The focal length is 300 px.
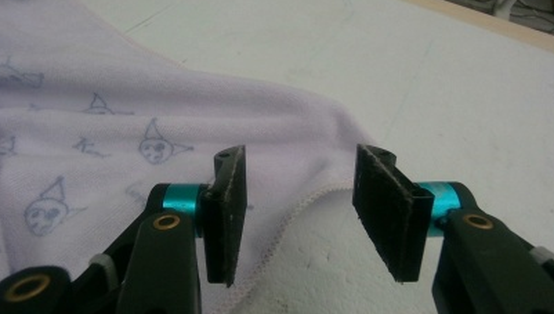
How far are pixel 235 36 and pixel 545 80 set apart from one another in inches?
9.39

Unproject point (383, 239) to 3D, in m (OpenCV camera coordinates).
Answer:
(0.030, 0.023, 0.085)

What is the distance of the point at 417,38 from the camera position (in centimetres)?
25.2

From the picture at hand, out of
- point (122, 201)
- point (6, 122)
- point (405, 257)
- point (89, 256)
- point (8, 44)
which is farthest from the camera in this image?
point (8, 44)

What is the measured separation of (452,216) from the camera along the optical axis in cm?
7.0

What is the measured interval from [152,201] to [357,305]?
0.10 m

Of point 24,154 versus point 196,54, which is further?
point 196,54

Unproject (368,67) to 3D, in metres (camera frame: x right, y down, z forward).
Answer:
(0.068, -0.067, 0.224)

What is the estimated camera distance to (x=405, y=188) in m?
0.07

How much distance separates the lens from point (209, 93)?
17.4cm

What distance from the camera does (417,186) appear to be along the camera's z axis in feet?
0.25

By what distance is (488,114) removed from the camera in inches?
8.08

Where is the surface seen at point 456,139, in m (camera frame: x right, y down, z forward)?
(0.112, -0.011, 0.190)

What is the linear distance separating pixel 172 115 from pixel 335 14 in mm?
174

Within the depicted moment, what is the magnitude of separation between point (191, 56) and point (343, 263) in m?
0.17

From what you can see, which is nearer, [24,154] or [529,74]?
[24,154]

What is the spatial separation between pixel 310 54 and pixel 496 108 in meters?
0.14

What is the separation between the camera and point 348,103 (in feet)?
0.66

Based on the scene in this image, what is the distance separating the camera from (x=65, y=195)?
13.7 cm

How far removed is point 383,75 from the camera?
22.0 cm

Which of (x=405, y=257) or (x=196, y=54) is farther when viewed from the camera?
(x=196, y=54)

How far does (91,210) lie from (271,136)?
0.10 metres

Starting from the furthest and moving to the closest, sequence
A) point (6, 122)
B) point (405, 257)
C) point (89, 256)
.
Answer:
point (6, 122), point (89, 256), point (405, 257)
